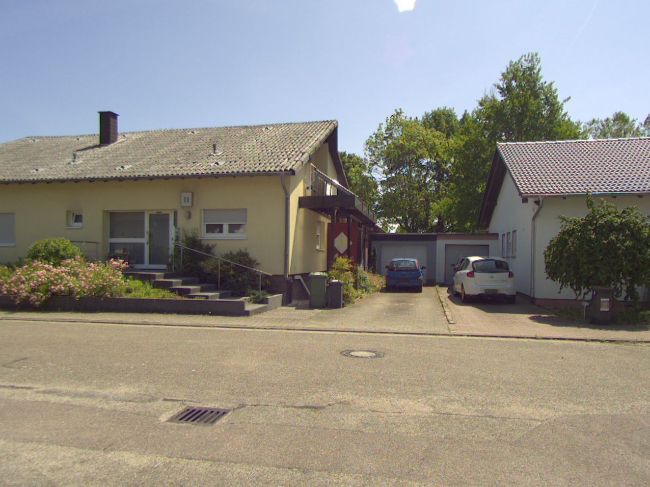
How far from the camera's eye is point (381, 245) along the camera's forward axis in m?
27.0

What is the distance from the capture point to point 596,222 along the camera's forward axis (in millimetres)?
12852

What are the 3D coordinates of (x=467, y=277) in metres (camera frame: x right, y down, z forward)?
(4.83, 1.12, 16.63)

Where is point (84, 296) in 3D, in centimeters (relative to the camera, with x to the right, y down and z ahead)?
(-648, 138, 1275)

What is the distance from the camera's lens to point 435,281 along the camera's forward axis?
24.5 meters

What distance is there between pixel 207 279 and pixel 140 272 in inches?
80.2

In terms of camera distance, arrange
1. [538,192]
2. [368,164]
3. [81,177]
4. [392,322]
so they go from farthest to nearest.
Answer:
[368,164] → [81,177] → [538,192] → [392,322]

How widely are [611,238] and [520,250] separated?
6486mm

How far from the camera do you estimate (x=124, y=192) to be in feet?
55.3

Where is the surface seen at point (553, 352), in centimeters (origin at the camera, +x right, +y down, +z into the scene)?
(377, 175, 807)

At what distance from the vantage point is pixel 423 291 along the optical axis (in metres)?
20.2

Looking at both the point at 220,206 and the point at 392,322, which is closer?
the point at 392,322

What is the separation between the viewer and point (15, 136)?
24.5 m

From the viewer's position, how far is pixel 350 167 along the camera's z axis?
56.7 metres

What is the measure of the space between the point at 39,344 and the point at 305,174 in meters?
11.5

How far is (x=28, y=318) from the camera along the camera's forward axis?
1055 centimetres

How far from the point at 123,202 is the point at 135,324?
8077 mm

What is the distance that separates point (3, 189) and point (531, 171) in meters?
19.4

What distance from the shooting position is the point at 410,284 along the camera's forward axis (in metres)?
23.0

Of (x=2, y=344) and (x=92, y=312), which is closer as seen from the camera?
(x=2, y=344)

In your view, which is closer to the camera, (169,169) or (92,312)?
(92,312)

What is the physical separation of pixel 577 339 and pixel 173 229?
12047mm

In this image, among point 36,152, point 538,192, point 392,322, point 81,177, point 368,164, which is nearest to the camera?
point 392,322
